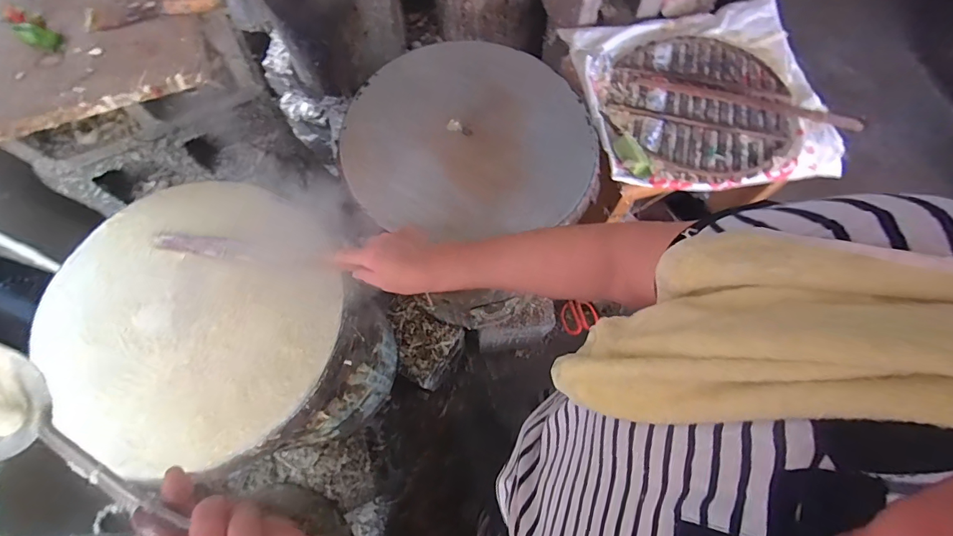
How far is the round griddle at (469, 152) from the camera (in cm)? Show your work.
Edge pixels: (338, 139), (598, 141)
Actual size ≈ 38.9 cm
Apparent size = √((598 - 338)² + (141 - 139)²) = 260 px
Focal length ≈ 420 px
Distance from the camera = focal length × actual size / apparent size = 420 × 38.9 / 260 = 62.8 cm
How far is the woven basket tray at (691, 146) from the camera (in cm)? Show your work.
Edge pixels: (600, 96), (789, 95)
Actual size ≈ 40.1 cm
Apparent size = √((789 - 600)² + (96 - 95)²) = 189 px
Distance from the camera = focal length × actual size / apparent size = 420 × 40.1 / 189 = 89.1 cm
